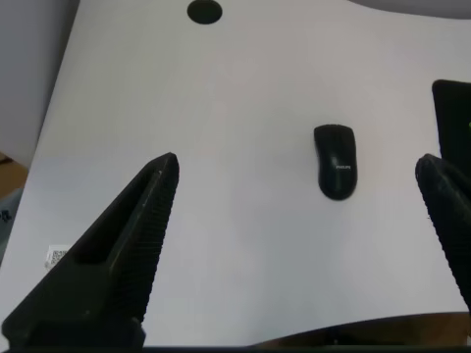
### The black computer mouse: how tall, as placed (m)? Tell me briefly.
I'd say 0.036 meters.

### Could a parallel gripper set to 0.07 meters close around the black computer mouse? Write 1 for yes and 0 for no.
1

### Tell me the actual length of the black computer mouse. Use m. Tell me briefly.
Approximately 0.109 meters.

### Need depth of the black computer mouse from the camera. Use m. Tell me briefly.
0.439 meters from the camera.

